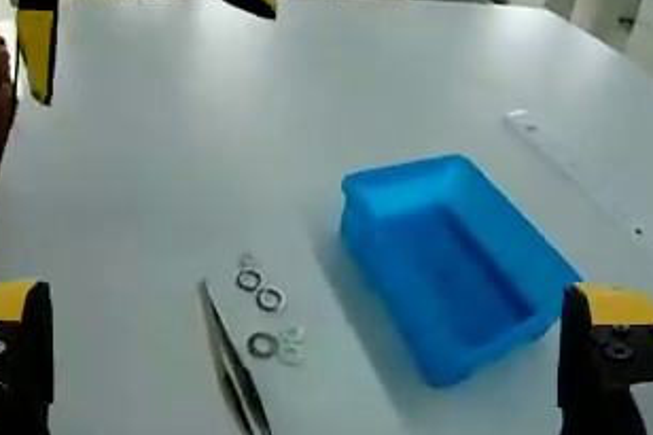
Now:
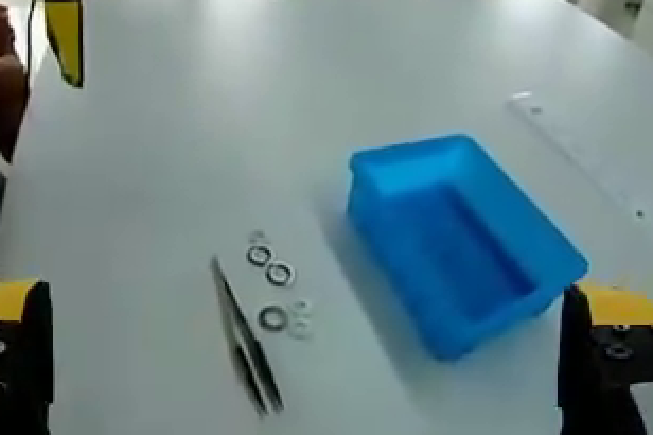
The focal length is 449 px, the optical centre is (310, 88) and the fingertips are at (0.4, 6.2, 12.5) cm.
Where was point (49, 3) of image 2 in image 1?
[23, 11]
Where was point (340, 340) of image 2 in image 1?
[332, 367]
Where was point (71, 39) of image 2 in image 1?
[41, 50]
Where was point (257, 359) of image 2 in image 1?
[246, 387]
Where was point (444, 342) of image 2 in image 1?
[439, 369]
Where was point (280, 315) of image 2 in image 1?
[270, 341]
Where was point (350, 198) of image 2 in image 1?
[343, 220]
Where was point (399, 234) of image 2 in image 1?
[393, 257]
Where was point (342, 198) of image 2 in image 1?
[335, 220]
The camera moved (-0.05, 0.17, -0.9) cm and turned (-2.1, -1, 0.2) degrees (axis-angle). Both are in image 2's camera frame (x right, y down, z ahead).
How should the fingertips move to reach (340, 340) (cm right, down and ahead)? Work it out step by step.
In image 1: (332, 367)
Lens distortion: too large to triangulate
Depth by eye ≈ 25.4 cm
Right of the camera ≈ 1.9 cm
Down from the camera ≈ 16.1 cm
Offset = (right, down, depth) − fingertips = (1.9, 16.1, 25.4) − (0.4, 6.2, 12.5) = (1.5, 9.9, 12.9) cm
Between the fingers? no
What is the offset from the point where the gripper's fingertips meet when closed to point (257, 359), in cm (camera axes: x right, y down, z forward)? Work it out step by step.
In image 1: (246, 387)
Lens distortion: too large to triangulate
Depth by eye ≈ 23.5 cm
Right of the camera ≈ -3.2 cm
Down from the camera ≈ 16.4 cm
Offset = (right, down, depth) − fingertips = (-3.2, 16.4, 23.5) − (0.4, 6.2, 12.5) = (-3.6, 10.2, 11.0) cm
Between the fingers? no
